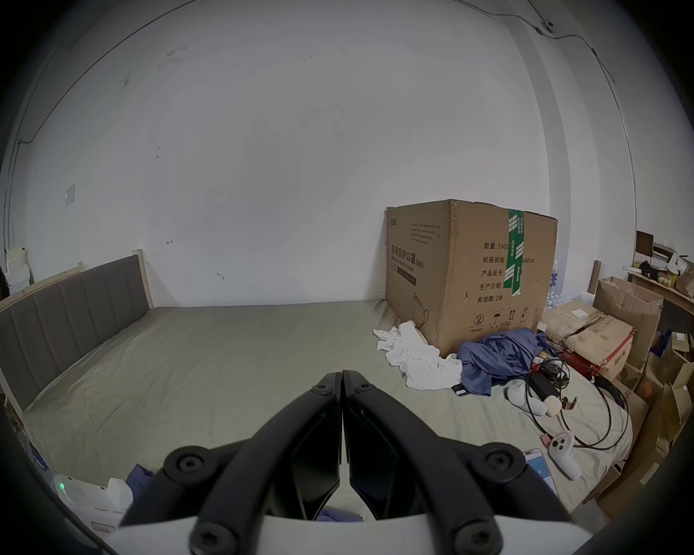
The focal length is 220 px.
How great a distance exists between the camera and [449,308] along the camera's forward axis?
0.58m

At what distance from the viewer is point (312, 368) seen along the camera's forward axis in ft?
2.02

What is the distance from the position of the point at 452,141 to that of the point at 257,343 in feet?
4.70

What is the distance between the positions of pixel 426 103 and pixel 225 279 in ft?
5.03

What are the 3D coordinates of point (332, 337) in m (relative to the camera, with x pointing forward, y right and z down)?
(0.798, -0.056, 0.225)

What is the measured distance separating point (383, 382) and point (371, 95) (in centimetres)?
133.0

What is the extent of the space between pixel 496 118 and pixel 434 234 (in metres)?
1.26

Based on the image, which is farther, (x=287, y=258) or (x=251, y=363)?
(x=287, y=258)

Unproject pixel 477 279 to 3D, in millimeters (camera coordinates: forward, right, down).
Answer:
(563, 379, 4)

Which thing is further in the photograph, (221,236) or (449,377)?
(221,236)

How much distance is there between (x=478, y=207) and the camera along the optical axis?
510 mm

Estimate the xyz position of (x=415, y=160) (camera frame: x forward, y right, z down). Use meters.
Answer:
(1.035, 0.371, -0.635)

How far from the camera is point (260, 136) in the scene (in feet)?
3.02

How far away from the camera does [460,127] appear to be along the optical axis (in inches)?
39.14

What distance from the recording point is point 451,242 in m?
0.53

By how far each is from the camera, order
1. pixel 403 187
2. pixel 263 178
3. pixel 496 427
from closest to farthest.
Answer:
pixel 496 427, pixel 263 178, pixel 403 187

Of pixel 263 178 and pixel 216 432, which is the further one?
pixel 263 178

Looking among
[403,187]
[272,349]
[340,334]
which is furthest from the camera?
[403,187]

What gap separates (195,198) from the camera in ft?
3.13

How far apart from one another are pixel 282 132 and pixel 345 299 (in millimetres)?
960

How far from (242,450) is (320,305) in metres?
1.07

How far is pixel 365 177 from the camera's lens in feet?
3.41

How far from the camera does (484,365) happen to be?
0.51 metres
